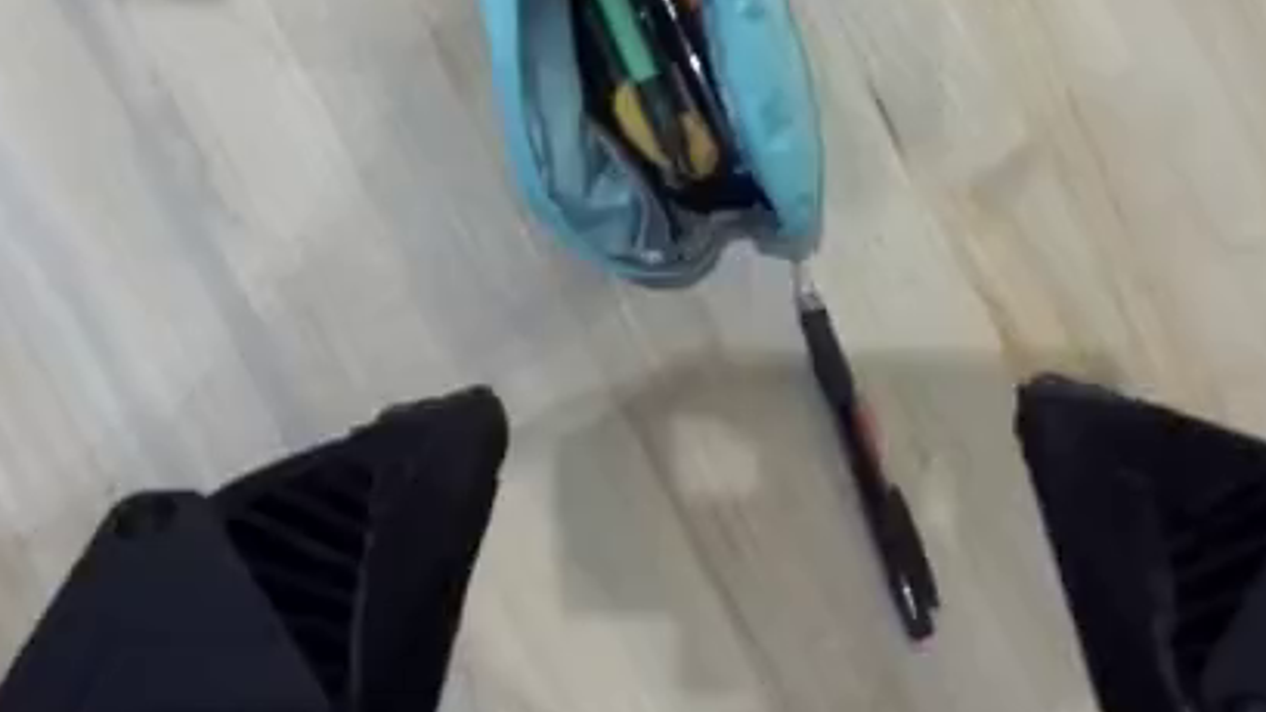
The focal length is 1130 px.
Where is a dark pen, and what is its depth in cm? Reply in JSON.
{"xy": [865, 478], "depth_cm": 41.4}
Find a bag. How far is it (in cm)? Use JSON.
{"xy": [633, 41], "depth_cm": 37.3}
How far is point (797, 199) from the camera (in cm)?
34.3
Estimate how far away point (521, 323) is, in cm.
41.2
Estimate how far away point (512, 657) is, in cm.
41.5
